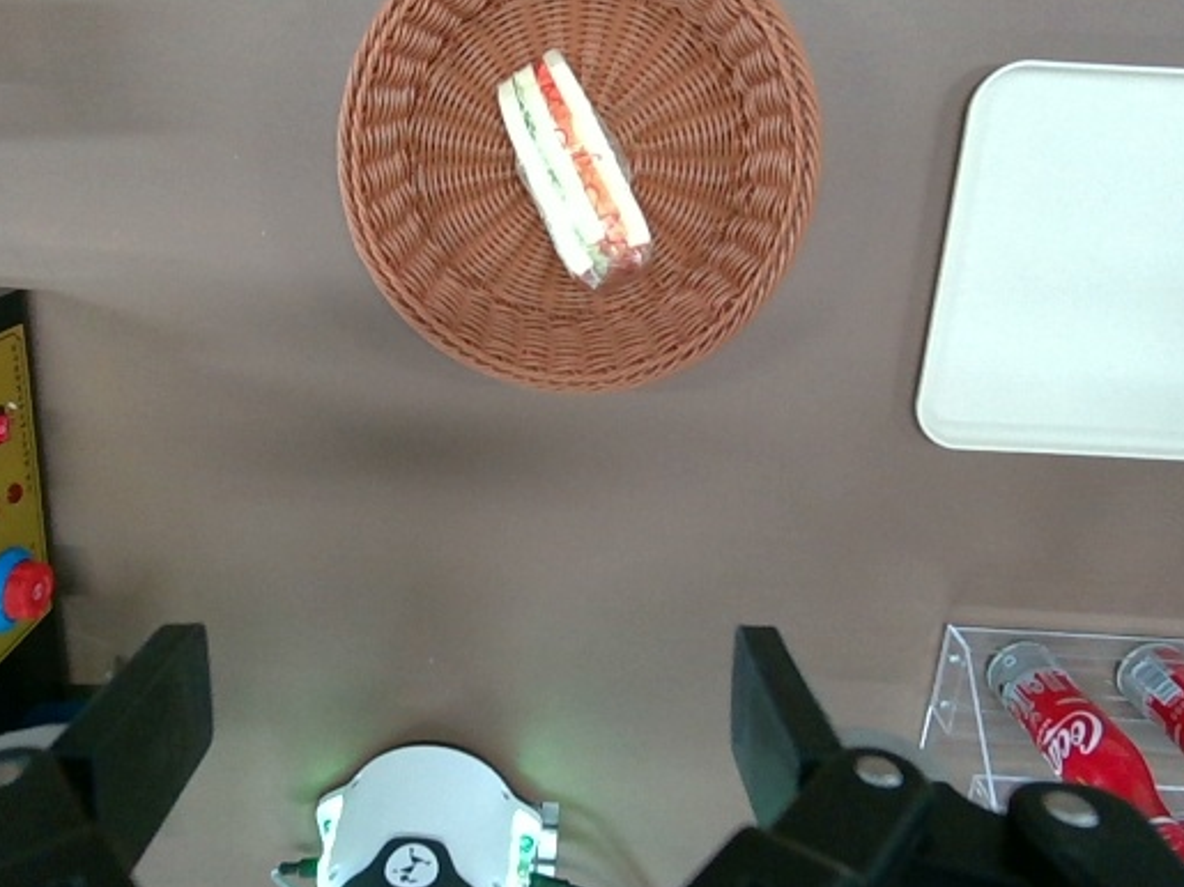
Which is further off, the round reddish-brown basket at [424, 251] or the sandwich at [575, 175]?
The round reddish-brown basket.
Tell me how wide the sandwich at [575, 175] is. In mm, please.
About 54 millimetres, judging by the image.
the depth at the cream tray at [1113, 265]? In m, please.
Estimated at 0.604 metres.
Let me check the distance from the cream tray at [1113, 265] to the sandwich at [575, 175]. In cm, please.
About 38.5 centimetres, straight-line.
